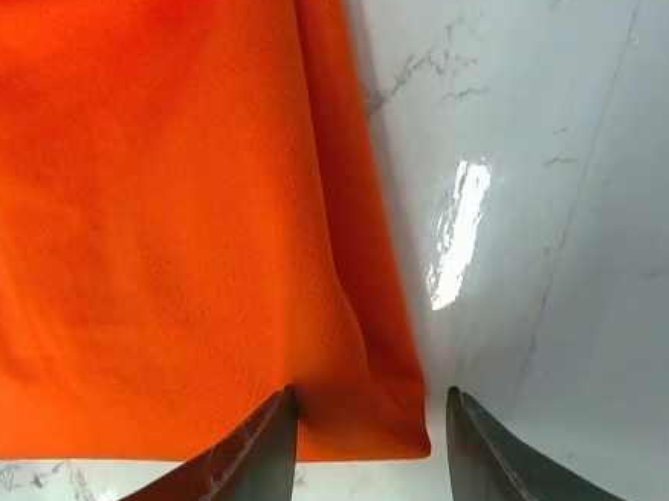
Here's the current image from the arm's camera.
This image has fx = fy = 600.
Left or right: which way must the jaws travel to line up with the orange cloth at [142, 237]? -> Should be left.
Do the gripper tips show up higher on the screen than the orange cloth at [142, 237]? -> No.
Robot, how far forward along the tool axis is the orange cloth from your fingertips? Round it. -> About 4 centimeters.
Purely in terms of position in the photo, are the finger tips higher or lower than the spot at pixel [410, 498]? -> The finger tips are higher in the photo.
